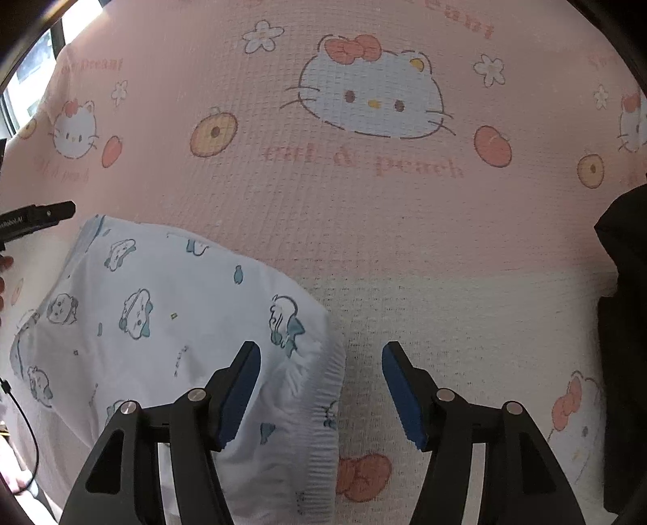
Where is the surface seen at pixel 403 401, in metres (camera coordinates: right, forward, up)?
(0.031, 0.083, -0.048)

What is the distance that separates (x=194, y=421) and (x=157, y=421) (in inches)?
0.69

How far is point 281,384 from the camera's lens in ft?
0.389

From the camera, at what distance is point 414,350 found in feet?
0.563

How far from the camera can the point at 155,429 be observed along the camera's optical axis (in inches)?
2.27

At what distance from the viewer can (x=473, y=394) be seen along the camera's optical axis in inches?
6.06

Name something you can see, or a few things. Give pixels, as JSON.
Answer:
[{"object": "pink waffle-weave blanket", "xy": [364, 226]}, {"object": "window", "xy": [37, 69]}]

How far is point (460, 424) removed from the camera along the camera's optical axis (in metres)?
0.057

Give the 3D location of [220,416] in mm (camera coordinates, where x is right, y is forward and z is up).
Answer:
(-32, 66, -45)

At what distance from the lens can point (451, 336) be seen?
17.4 cm

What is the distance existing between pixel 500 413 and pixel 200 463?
94 millimetres

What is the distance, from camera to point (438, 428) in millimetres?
62

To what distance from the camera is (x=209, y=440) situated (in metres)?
0.059
